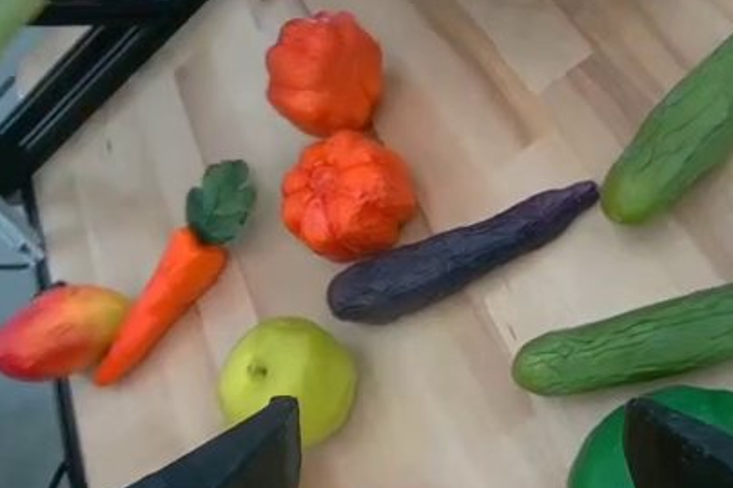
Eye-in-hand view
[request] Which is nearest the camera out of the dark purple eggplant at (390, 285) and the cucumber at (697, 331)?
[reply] Looks like the cucumber.
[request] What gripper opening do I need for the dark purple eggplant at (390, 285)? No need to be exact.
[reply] I'd estimate 29 mm.
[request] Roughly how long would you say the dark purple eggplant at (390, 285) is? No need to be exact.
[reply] Probably 154 mm.
